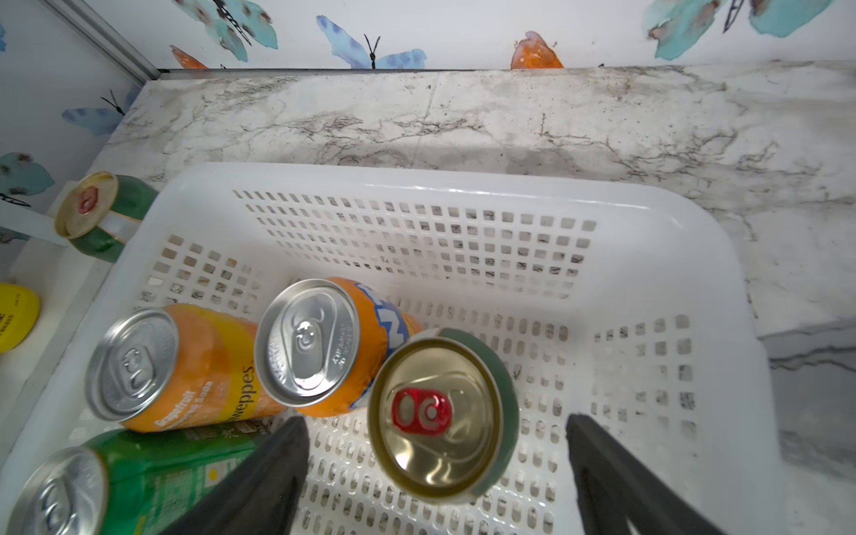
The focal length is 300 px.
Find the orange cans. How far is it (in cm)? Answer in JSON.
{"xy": [305, 343], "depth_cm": 13.6}
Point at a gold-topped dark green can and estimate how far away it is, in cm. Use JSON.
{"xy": [438, 462], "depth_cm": 11.1}
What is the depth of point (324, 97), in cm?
37.6
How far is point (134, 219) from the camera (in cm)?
21.2
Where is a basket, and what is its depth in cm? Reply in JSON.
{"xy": [416, 185], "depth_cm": 17.2}
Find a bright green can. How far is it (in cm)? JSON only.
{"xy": [139, 481], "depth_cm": 14.3}
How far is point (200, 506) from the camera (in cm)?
6.4
